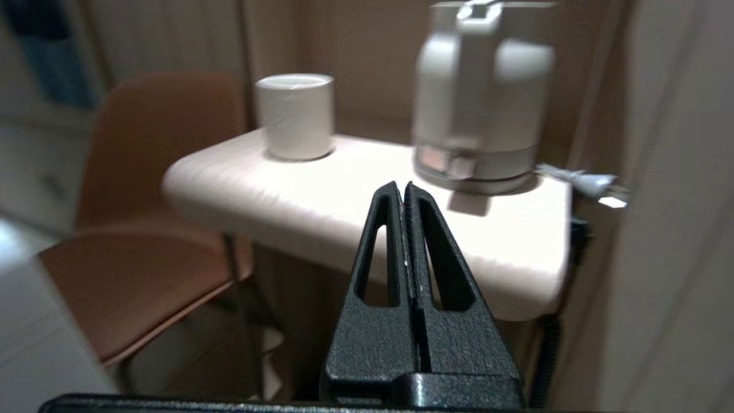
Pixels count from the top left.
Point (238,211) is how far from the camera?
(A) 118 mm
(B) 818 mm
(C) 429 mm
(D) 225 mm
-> C
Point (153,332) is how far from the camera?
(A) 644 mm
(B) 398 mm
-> A
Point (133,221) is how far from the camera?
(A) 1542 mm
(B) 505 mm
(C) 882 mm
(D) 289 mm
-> C
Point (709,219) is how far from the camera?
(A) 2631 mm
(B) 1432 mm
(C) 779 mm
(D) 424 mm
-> D
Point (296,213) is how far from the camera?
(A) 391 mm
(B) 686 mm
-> A
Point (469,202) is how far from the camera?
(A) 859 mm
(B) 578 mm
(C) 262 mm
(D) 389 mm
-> D
